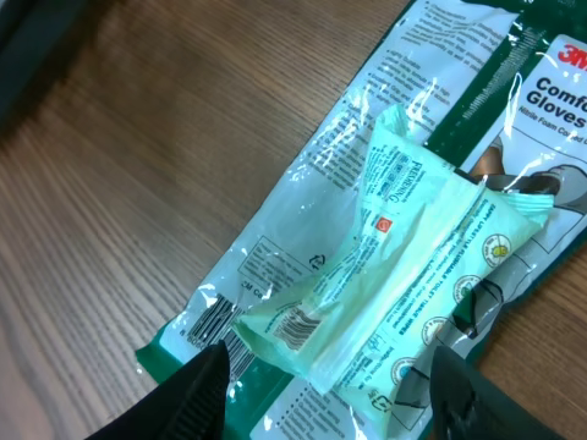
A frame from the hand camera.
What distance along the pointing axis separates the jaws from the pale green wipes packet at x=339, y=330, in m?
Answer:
0.053 metres
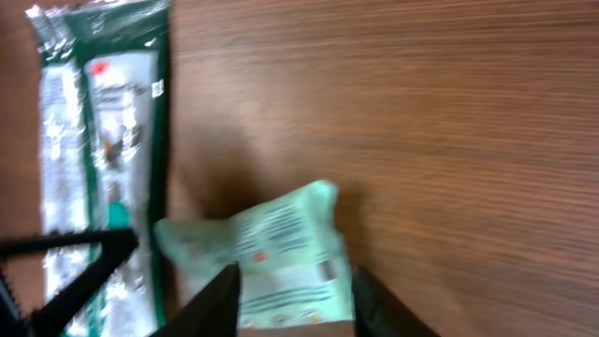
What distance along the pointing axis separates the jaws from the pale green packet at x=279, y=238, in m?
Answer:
0.058 metres
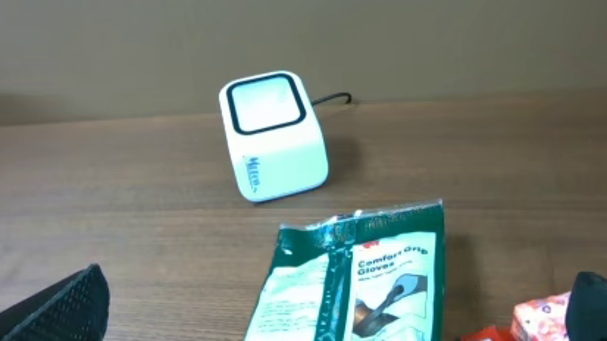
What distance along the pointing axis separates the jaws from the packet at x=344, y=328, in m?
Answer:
0.135 metres
